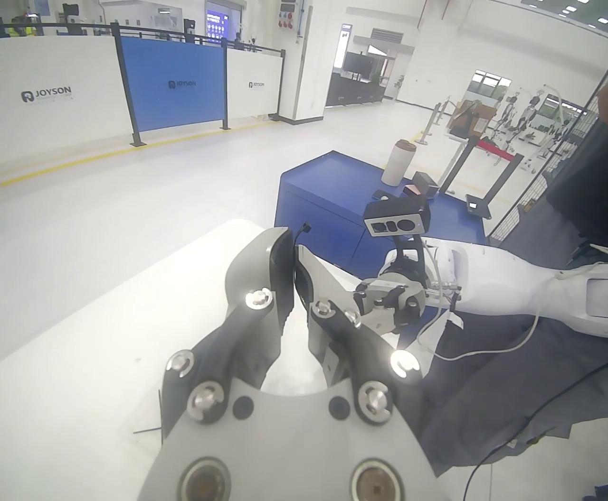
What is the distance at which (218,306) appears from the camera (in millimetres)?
511

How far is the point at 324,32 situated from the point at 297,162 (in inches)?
96.64

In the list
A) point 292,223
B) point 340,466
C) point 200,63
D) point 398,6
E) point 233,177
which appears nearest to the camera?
point 340,466

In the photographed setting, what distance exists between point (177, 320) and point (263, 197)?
6.068 ft

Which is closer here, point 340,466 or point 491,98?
point 340,466

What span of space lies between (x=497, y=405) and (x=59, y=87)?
339.2 centimetres

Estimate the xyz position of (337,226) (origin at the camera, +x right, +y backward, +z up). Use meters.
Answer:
(0.129, -0.695, 0.072)

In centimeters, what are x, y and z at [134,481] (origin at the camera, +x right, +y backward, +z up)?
(-22.3, -28.0, -31.9)

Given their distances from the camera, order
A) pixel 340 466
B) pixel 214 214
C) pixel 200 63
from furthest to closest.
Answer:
pixel 200 63 → pixel 214 214 → pixel 340 466

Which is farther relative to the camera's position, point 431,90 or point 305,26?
point 431,90

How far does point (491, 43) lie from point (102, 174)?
24.622ft

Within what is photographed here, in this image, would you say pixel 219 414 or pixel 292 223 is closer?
pixel 219 414

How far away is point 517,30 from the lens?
4.00 m

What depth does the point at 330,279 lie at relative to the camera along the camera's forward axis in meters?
0.10

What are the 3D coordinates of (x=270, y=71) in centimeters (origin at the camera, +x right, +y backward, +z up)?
(-41.9, -361.7, 292.2)

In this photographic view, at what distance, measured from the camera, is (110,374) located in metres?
0.37

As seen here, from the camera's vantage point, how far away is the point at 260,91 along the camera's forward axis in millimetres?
3673

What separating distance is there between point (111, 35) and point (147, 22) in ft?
6.00

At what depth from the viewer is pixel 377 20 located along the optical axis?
4.82 m

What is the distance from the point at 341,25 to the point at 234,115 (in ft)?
7.75

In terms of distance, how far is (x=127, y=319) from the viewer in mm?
450

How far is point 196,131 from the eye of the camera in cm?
324.0

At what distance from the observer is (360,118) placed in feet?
16.58
